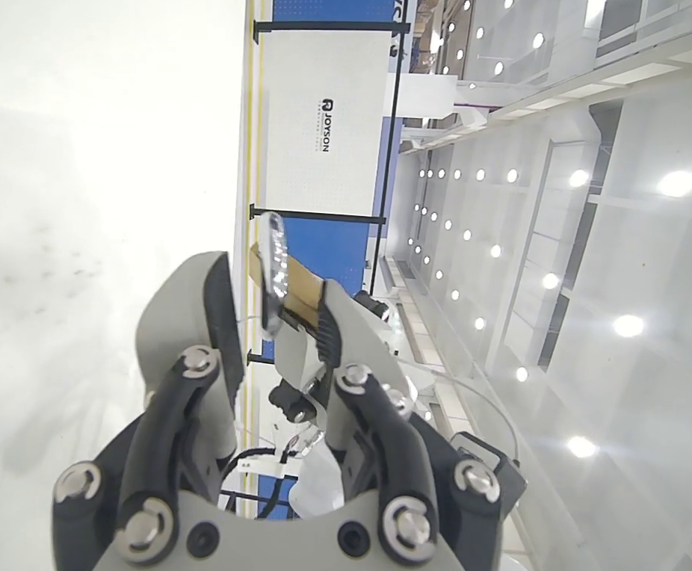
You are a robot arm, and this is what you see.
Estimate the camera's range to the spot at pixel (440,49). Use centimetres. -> 1124.7 centimetres.
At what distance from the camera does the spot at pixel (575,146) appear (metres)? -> 8.394 metres.
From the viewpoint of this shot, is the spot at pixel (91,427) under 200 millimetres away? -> No.
